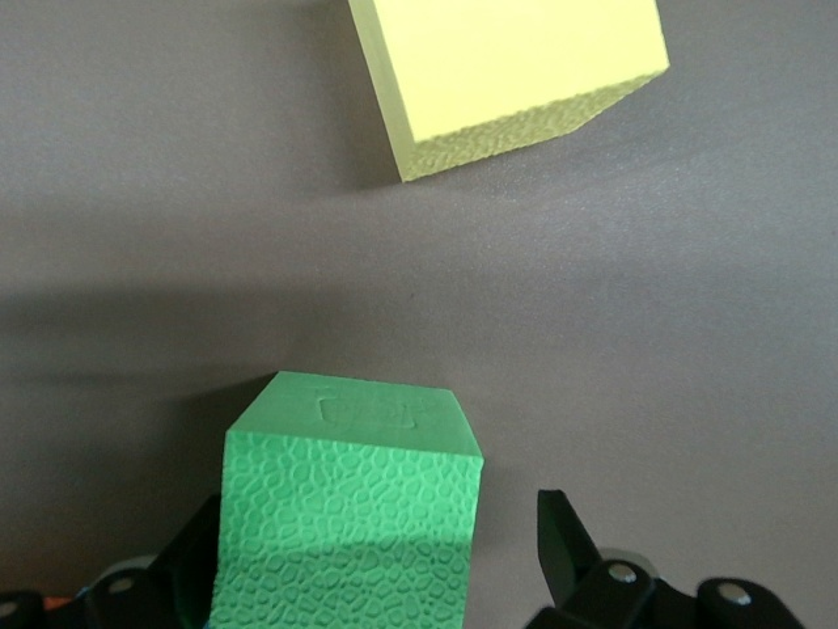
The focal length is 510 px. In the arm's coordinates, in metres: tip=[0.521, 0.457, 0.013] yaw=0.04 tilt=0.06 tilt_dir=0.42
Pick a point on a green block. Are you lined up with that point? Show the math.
Green block: at (348, 516)
Where the gripper would land: (388, 501)
Offset right in the image ≈ -0.008 m
Offset up in the image ≈ 0.019 m, after correcting for the viewing angle (in raw pixels, the point is below the landing spot)
Image right, in the arm's axes = (cos(yaw), sin(yaw)) = (cos(0.04), sin(0.04)) = (0.999, 0.040)
Image up, in the arm's axes = (-sin(yaw), cos(yaw)) = (-0.040, 0.999)
Move = offset right × image right + offset up × image up = -0.008 × (0.999, 0.040) + 0.019 × (-0.040, 0.999) = (-0.009, 0.019) m
Goal = tip + move = (0.521, 0.457) + (-0.009, 0.019) = (0.512, 0.476) m
Length of the move = √((-0.009)² + 0.019²) = 0.021 m
Lined up (within 0.02 m)? 0.021 ≥ 0.02, so no
